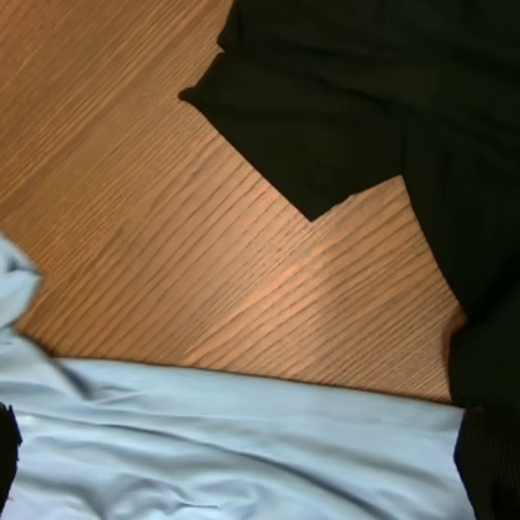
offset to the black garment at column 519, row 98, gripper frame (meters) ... right 0.194, then up 0.035, then forward 0.271
